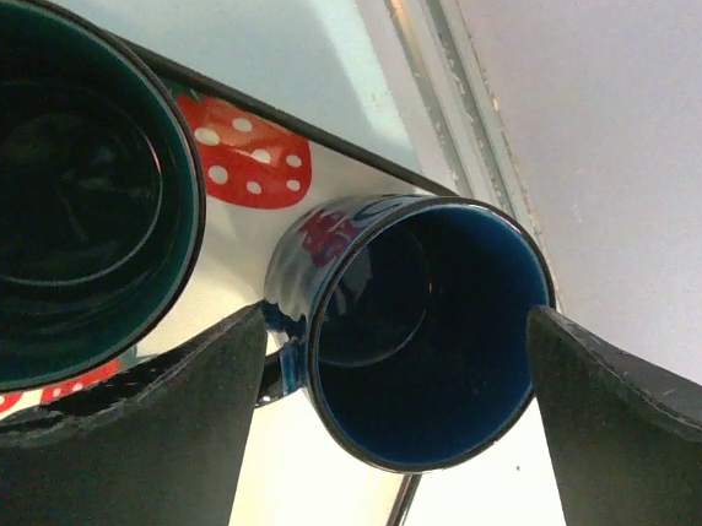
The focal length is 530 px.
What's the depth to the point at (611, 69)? The distance between the lens and the point at (611, 69) is 22.1cm.
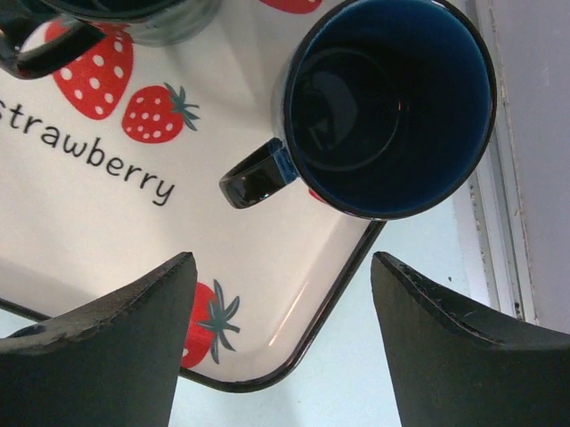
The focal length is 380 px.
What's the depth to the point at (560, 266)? The distance between the lens and the point at (560, 266) is 30.3cm.
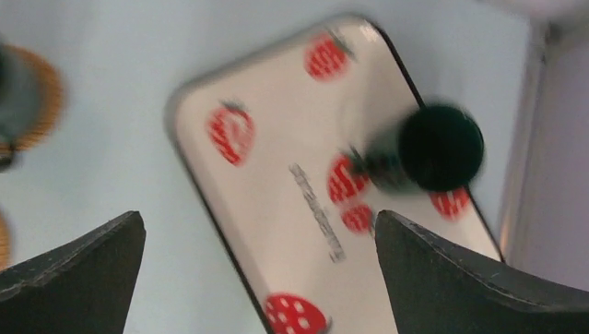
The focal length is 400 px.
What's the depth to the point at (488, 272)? The distance between the lens and the point at (488, 272) is 8.9cm.
